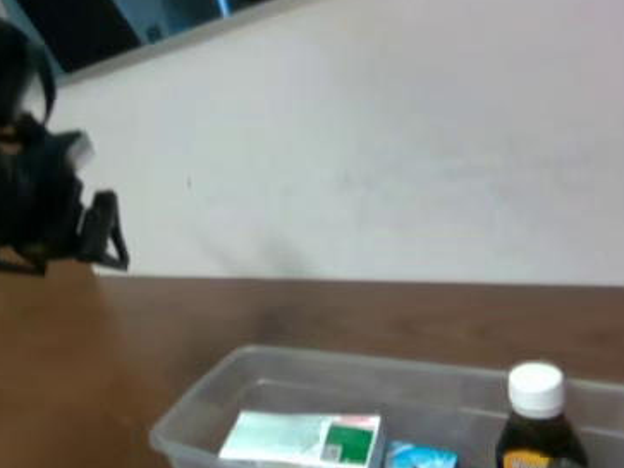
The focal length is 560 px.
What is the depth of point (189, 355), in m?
0.713
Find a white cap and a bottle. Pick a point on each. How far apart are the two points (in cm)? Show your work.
White cap: pixel (533, 375), depth ≈ 32.6 cm
Bottle: pixel (537, 439), depth ≈ 32.8 cm
Gap across the image ≈ 3.8 cm
Depth gap = 32.8 - 32.6 = 0.2 cm
Total distance = √(gap across the image² + depth gap²) = √(3.8² + 0.2²) = 3.8 cm
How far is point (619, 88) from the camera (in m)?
0.503
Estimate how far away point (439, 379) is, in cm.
38.8
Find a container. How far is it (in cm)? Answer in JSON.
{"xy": [439, 401], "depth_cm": 39.6}
